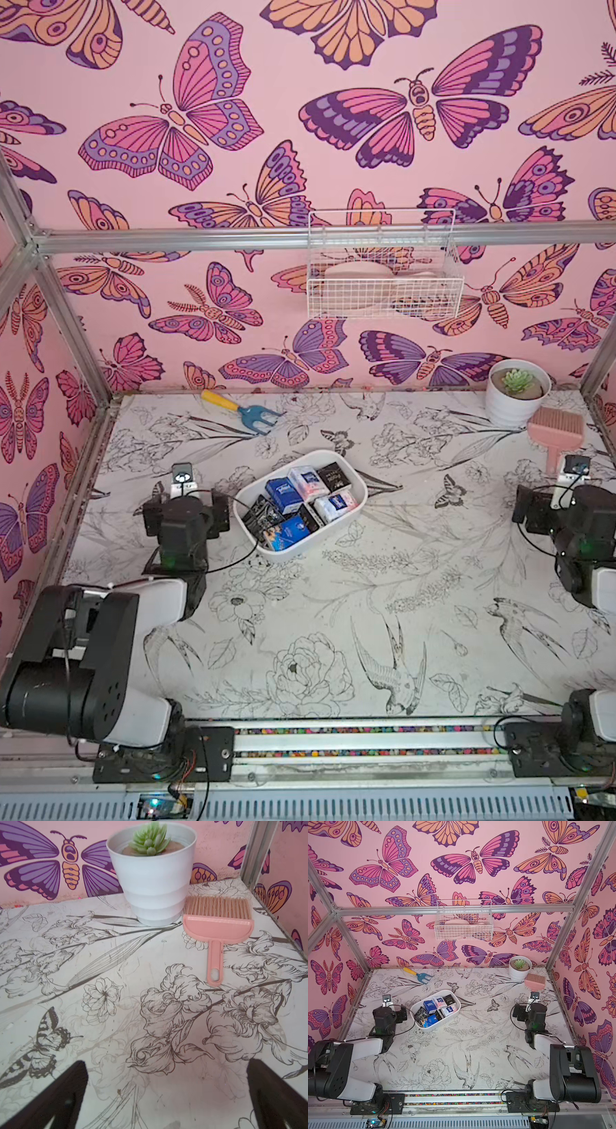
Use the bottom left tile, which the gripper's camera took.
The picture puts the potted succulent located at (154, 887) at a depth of 23.8 cm.
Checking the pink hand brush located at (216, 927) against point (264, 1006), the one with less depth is point (264, 1006).
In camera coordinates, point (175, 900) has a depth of 26.3 cm.
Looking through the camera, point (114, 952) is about 28.8 cm away.
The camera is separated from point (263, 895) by 37.6 cm.
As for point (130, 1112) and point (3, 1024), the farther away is point (3, 1024).
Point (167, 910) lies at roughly 27.4 cm from the camera.
